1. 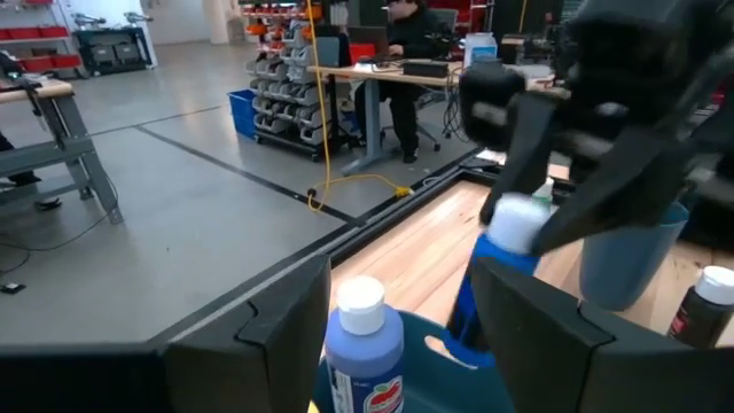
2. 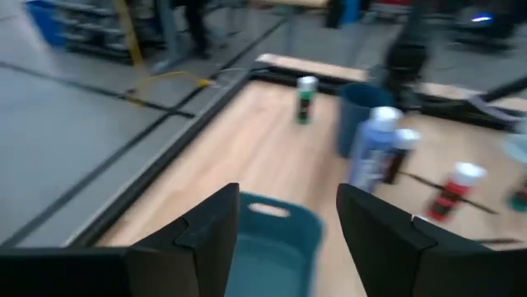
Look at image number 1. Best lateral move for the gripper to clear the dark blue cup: left.
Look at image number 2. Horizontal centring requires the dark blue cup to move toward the left.
